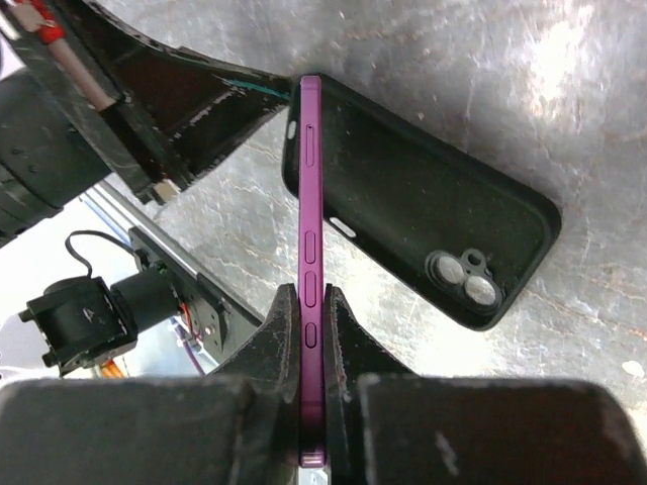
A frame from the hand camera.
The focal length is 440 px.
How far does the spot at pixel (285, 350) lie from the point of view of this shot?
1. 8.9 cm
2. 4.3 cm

1

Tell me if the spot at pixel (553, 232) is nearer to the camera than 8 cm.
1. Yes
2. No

2

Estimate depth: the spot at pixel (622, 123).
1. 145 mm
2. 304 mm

1

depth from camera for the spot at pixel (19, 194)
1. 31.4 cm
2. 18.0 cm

2

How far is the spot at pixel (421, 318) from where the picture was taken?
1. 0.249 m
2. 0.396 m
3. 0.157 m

1

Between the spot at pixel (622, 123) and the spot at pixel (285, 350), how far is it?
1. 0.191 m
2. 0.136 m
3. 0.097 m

2

